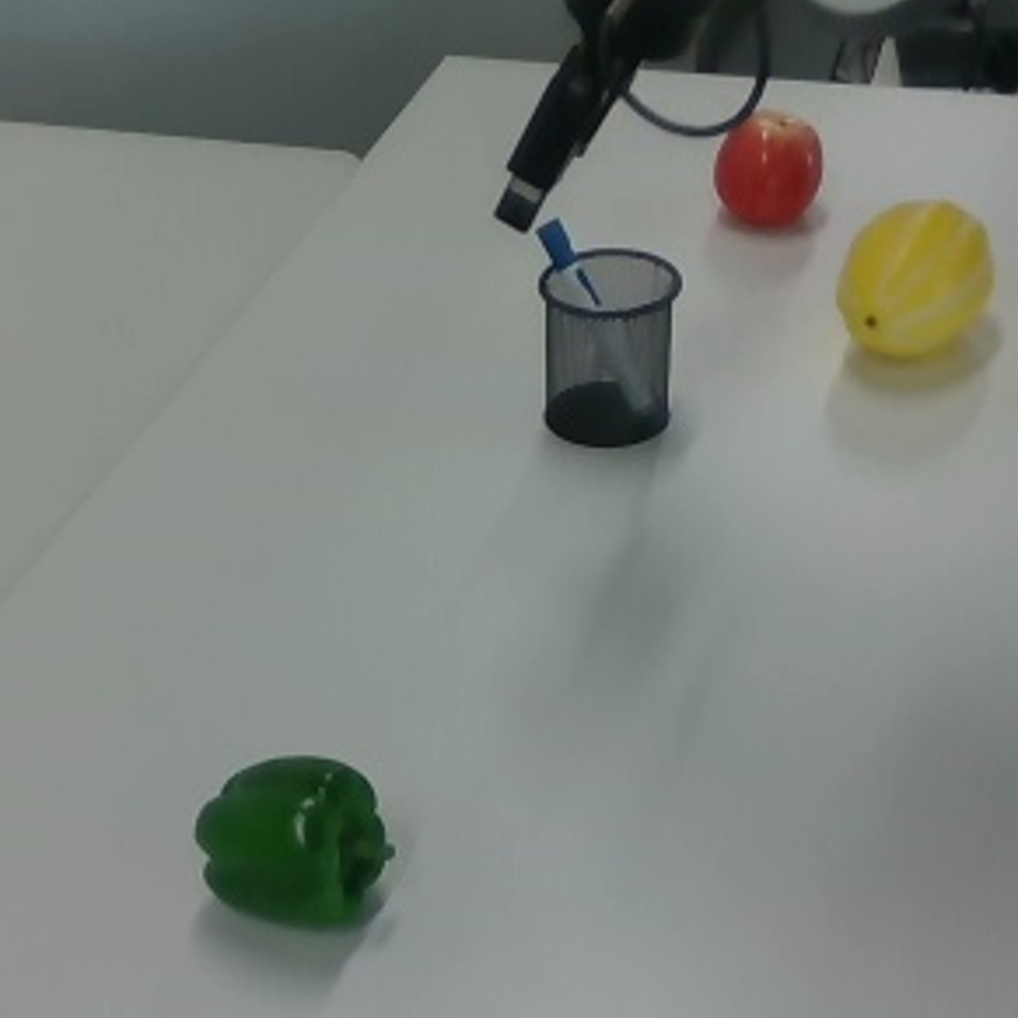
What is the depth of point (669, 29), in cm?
108.3
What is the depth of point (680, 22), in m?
1.082
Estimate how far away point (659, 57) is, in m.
1.097
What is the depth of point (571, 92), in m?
1.084
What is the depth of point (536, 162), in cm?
111.6
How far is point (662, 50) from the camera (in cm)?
109.4
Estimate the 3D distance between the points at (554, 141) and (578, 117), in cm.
1.9
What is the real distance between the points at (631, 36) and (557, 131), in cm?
5.9
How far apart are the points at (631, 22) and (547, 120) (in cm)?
6.3
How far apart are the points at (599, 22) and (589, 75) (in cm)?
2.7
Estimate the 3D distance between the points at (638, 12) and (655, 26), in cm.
1.2
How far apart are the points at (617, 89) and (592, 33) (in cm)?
4.1
